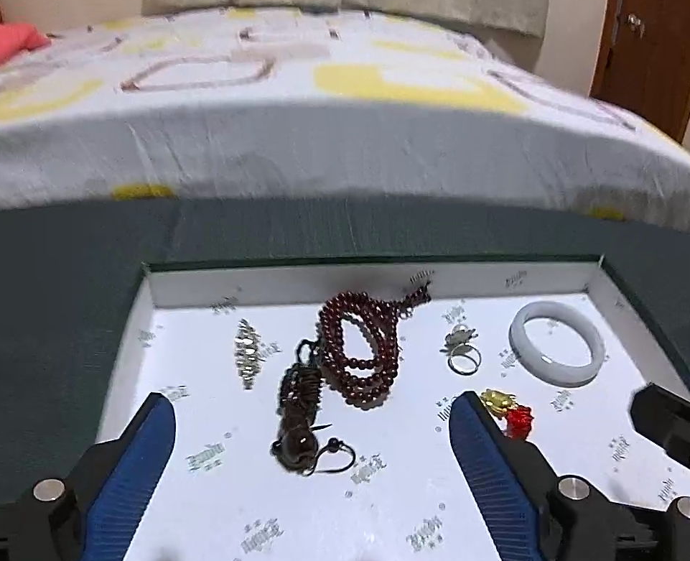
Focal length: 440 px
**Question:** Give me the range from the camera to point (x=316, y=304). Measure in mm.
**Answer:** 278

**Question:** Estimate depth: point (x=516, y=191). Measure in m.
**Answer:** 0.470

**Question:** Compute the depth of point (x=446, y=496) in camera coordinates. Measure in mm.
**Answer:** 184

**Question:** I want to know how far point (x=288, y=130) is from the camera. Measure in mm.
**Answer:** 432

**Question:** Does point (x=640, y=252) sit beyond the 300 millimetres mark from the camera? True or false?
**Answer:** true

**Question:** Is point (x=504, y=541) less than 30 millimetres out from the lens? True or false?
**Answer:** false

